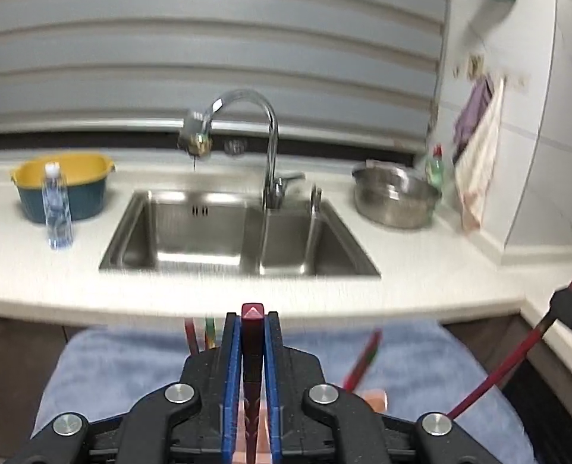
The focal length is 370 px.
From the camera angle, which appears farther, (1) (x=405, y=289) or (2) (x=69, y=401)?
(1) (x=405, y=289)

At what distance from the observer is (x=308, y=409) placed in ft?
0.25

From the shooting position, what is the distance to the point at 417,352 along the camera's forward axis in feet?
2.02

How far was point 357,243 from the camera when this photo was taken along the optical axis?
0.89 metres

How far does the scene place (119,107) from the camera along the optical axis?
0.96 meters

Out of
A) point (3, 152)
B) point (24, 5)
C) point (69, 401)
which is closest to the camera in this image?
point (69, 401)

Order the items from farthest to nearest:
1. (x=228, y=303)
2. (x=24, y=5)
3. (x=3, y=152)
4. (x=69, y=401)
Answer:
1. (x=3, y=152)
2. (x=24, y=5)
3. (x=228, y=303)
4. (x=69, y=401)

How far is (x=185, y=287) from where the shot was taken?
2.069 ft

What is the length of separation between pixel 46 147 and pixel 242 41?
71.0 cm

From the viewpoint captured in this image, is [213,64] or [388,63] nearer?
[213,64]

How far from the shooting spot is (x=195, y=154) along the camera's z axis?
77.7cm

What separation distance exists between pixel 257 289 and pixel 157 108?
66.0 centimetres

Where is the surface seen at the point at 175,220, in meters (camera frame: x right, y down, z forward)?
(-0.318, -0.034, 1.021)

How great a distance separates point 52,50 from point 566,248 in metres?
1.71

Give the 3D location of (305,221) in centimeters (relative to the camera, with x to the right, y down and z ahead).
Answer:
(5.7, -3.1, 104.4)

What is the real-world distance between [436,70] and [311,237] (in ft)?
2.40

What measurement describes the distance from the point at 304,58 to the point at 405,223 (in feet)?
1.86

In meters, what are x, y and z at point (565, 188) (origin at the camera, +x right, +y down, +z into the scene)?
(0.809, -0.119, 0.819)

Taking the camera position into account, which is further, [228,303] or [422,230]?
[422,230]

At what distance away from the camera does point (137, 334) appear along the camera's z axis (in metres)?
0.56

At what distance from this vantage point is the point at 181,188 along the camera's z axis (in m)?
1.05

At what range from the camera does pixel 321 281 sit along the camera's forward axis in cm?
71.5

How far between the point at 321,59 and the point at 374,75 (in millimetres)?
184
